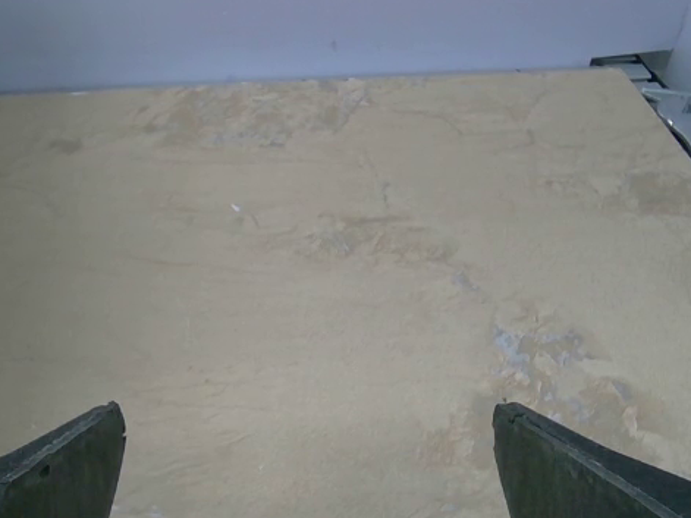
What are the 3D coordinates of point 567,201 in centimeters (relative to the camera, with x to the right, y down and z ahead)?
(13.0, -3.3, 38.3)

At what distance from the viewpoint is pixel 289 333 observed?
306mm

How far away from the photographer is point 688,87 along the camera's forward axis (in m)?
0.518

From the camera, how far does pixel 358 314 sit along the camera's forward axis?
0.316m

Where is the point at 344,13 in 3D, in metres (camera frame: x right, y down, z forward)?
(-0.002, -0.184, 0.488)

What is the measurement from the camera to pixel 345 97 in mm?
464

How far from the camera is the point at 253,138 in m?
0.425

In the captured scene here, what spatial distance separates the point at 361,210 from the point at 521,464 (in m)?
0.259

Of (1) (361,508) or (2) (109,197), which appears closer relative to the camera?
(1) (361,508)

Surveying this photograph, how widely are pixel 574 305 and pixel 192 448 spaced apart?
19.7 cm

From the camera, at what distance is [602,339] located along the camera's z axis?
1.008 ft

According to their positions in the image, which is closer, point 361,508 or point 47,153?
point 361,508

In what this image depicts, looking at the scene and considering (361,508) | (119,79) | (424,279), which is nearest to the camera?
(361,508)

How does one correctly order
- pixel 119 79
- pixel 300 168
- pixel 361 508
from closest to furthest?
1. pixel 361 508
2. pixel 300 168
3. pixel 119 79

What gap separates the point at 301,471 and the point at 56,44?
1.283 ft

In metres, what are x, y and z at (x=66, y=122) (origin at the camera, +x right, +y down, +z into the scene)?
(-0.194, -0.094, 0.437)

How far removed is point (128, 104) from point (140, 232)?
141mm

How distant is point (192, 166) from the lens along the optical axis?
40.3cm

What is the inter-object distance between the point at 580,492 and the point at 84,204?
34.3cm

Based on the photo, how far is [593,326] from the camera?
0.313 m

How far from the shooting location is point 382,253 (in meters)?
0.348

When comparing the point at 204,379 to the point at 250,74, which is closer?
the point at 204,379

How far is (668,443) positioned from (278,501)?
6.46 inches
